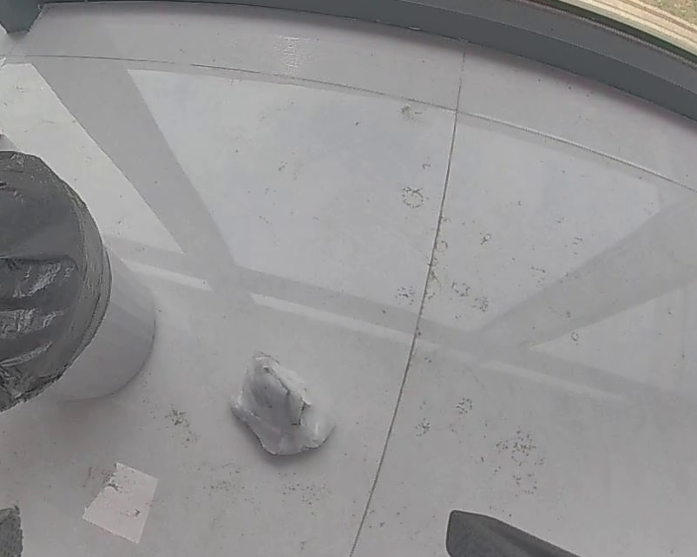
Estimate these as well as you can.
<question>Let me know the depth of the spot at (x=87, y=491). (Unit: cm)</question>
<answer>44.6 centimeters.</answer>
<question>How much larger is the depth of the spot at (x=288, y=106) than that of the spot at (x=212, y=357) in cm?</question>
<answer>10.8 centimeters.</answer>
<question>How far does the spot at (x=305, y=370) lie from the point of view of this shot in cm?</question>
<answer>51.1 centimeters.</answer>
<question>The spot at (x=212, y=357) is how far from the spot at (x=183, y=264) in cm?</question>
<answer>12.6 centimeters.</answer>
<question>Let me know the depth of the spot at (x=148, y=441). (Unit: cm)</question>
<answer>47.3 centimeters.</answer>
<question>How far off is the spot at (x=148, y=441) from the spot at (x=62, y=430) in cm?</question>
<answer>12.0 centimeters.</answer>
